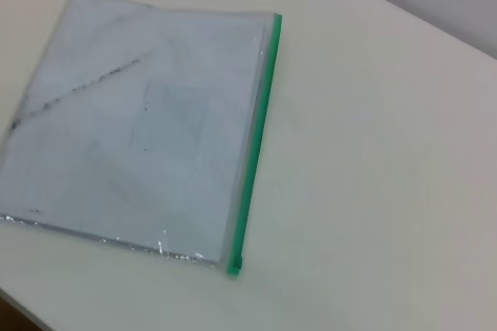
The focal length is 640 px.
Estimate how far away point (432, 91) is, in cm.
67.8
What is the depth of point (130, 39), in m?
0.678
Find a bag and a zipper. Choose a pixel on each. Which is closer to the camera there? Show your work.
Bag: at (130, 120), depth ≈ 61.8 cm
Zipper: at (235, 267), depth ≈ 54.3 cm
Comparison: 54.3 < 61.8
Answer: zipper
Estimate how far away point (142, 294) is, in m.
0.521
